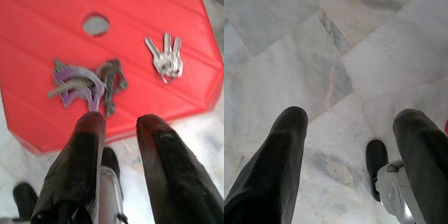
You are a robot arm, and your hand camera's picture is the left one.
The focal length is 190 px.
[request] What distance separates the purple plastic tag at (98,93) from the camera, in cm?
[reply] 20.7
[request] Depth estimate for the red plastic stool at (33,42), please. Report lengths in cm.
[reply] 23.5
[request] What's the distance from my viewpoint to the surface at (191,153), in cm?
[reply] 6.5
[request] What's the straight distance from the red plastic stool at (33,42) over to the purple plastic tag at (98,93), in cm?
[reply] 11.2
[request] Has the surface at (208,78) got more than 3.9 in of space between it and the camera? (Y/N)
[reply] Y
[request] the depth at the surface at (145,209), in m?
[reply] 0.629
